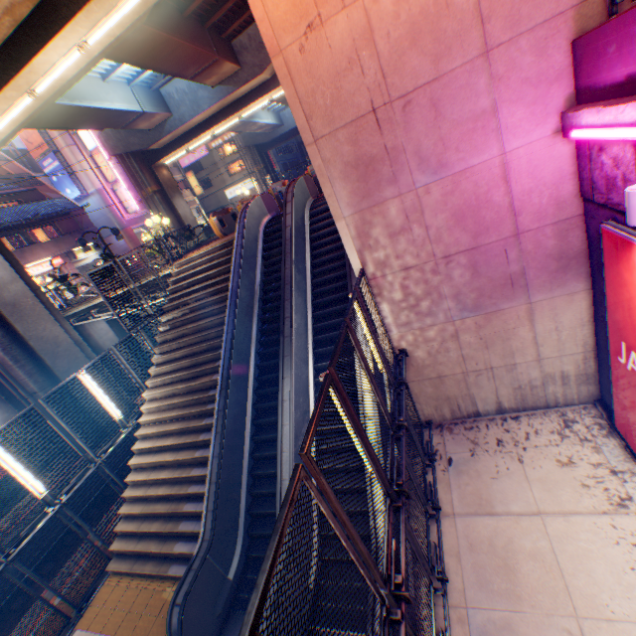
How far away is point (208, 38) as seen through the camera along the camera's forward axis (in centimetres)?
1547

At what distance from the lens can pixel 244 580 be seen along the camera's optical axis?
7.09 metres

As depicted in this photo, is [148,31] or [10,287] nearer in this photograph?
[148,31]

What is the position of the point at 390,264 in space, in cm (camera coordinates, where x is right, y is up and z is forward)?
(156, 115, 690)

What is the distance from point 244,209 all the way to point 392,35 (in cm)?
792

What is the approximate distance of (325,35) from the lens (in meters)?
5.27

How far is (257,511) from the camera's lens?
25.5 ft

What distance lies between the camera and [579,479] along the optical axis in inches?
243

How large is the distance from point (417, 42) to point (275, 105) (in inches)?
1407

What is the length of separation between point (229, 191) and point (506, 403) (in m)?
58.2

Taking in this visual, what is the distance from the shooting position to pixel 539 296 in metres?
6.51

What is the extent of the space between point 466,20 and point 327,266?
638cm

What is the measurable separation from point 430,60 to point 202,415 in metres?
9.92

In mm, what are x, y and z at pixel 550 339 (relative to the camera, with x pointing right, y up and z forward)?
(5025, -463, 6887)

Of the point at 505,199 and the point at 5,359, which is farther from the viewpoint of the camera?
the point at 5,359

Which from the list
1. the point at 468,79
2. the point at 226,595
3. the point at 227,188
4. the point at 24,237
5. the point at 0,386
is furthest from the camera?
the point at 227,188

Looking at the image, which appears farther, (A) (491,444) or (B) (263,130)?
(B) (263,130)

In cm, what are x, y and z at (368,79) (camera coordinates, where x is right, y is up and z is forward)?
(86, 407, 543)

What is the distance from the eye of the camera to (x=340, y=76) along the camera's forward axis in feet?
18.0

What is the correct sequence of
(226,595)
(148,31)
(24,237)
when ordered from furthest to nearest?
(24,237) → (148,31) → (226,595)

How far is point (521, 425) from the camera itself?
763 centimetres

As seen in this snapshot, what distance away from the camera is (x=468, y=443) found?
778 centimetres

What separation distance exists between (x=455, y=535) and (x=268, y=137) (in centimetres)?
4386
